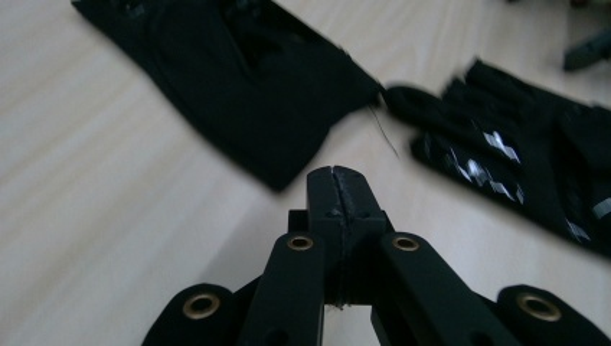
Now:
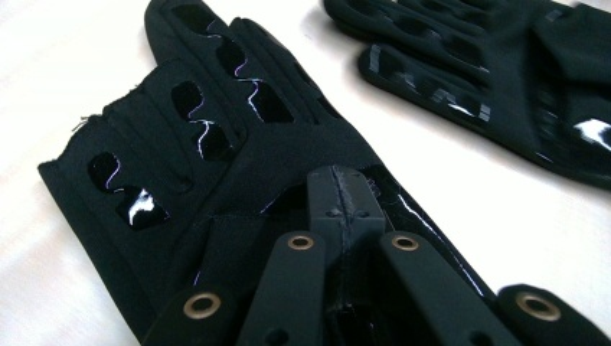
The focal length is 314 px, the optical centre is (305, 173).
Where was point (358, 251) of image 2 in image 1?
on the gripper
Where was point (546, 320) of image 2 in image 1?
on the gripper
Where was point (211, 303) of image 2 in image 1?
on the gripper
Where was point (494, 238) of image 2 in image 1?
hidden
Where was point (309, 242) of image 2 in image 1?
on the gripper
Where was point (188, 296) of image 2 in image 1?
on the gripper
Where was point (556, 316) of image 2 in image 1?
on the gripper
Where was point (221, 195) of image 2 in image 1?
hidden
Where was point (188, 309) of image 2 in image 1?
on the gripper
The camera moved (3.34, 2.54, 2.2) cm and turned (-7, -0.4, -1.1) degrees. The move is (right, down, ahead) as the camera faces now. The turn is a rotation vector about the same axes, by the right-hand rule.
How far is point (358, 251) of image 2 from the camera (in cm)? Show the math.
In image 1: it moves with the camera, so can't triangulate
Depth by eye ≈ 7.8 cm
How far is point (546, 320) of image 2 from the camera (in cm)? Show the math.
In image 1: it moves with the camera, so can't triangulate
Depth by eye ≈ 5.2 cm
